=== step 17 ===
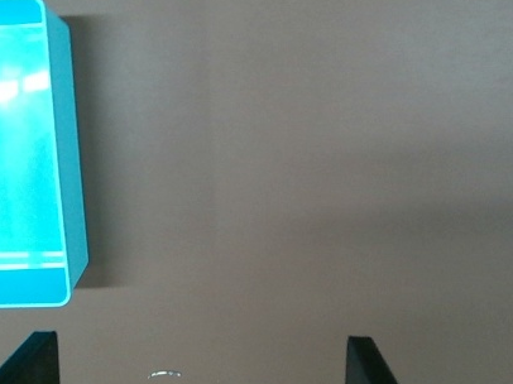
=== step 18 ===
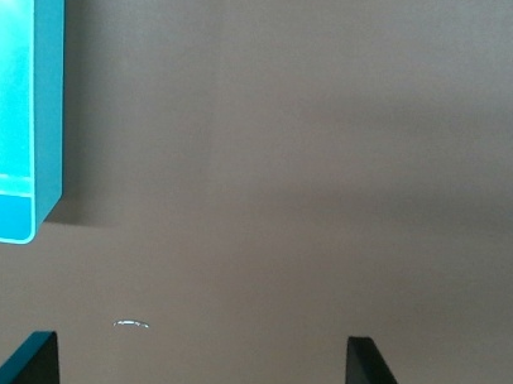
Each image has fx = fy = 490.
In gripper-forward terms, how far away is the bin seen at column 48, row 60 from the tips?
0.315 metres
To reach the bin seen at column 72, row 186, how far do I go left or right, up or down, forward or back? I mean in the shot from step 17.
left 0.176 metres / up 0.018 metres / forward 0.402 metres
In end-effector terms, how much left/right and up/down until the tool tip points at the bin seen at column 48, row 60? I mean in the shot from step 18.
left 0.167 metres / up 0.148 metres
